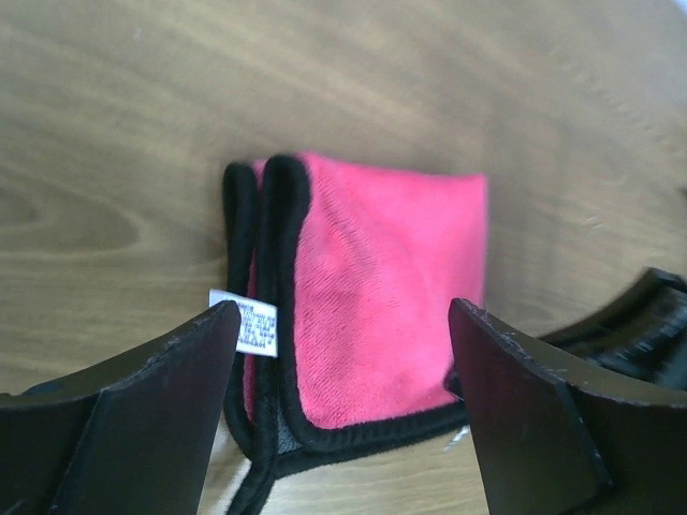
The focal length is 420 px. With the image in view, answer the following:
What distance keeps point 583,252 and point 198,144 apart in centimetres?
31.1

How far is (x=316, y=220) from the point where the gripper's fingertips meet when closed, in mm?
63

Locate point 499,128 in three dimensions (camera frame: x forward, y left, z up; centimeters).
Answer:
(29.4, -10.7, 9.4)

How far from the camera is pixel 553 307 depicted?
31.9 cm

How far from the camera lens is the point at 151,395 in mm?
84

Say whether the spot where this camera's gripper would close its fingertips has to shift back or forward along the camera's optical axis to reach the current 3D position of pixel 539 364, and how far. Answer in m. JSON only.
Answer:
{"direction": "back", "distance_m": 0.062}

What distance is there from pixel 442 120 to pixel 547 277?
0.147 meters

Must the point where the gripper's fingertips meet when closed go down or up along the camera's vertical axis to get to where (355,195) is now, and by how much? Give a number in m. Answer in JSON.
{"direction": "up", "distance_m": 0.050}

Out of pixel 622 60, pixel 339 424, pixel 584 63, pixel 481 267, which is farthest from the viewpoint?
pixel 622 60

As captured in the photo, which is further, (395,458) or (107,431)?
(395,458)

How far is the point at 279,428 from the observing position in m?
0.185

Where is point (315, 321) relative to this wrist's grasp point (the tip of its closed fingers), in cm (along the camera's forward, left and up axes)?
(4.9, 1.3, -1.1)

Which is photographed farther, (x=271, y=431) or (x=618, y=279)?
(x=618, y=279)

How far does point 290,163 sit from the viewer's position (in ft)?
0.615

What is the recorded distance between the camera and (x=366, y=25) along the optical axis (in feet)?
0.775

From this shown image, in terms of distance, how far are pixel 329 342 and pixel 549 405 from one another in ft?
0.440

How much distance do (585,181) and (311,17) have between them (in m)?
0.265

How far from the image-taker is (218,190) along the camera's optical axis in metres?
0.188

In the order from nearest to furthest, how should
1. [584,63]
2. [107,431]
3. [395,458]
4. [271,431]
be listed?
[107,431] < [271,431] < [395,458] < [584,63]

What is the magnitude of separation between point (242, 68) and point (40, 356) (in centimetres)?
14.7

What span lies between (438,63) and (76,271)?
233 millimetres

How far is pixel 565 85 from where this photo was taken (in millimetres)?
342

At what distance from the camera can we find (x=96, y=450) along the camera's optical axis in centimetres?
6.5

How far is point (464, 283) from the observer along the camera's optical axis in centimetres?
25.5

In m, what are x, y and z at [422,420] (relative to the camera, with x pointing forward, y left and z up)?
(0.231, -0.041, -0.088)

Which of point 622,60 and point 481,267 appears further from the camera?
point 622,60

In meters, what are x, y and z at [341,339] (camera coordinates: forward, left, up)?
(0.206, 0.003, -0.039)
